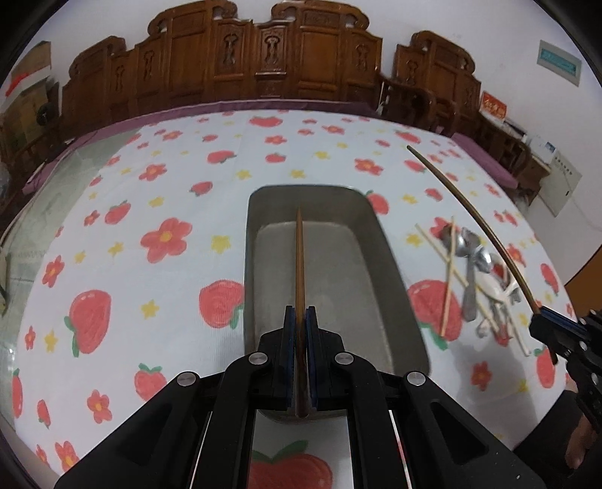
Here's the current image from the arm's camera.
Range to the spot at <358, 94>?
101.3 cm
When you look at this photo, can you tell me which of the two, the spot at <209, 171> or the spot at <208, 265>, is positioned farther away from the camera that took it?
the spot at <209, 171>
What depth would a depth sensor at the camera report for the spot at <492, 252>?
28.1 cm
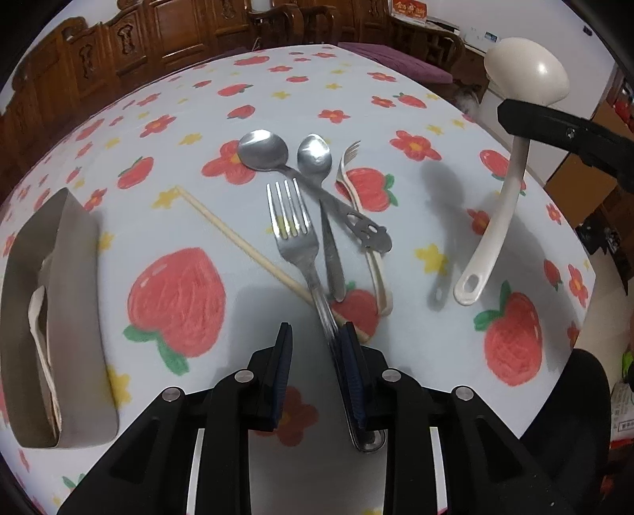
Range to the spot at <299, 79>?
29.9 cm
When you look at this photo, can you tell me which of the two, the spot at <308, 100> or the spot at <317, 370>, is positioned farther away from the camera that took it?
the spot at <308, 100>
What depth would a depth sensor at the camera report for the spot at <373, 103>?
26.5 cm
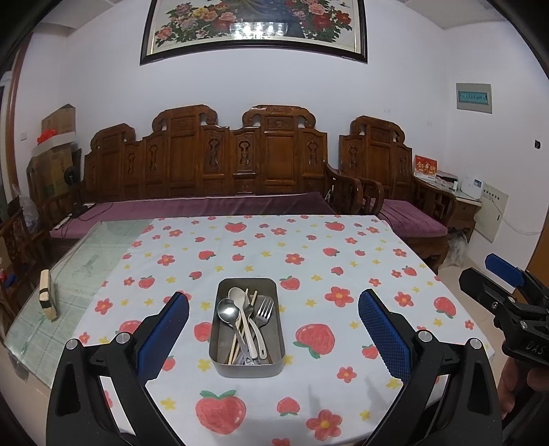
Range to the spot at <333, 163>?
152.1 cm
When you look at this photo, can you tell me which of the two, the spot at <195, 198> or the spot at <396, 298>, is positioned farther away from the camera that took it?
the spot at <195, 198>
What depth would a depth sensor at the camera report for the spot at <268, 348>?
35.2 cm
